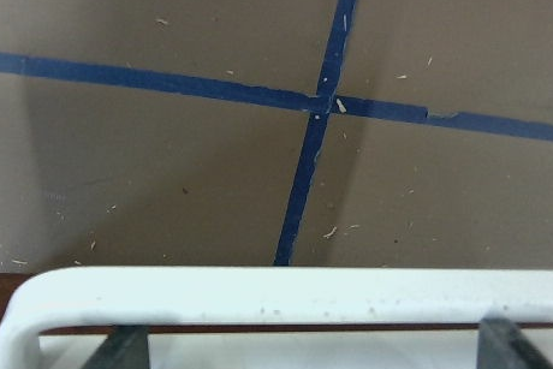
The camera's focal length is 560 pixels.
To line the gripper up with the white bar handle, it should move 5.8 centimetres left and 1.6 centimetres up.
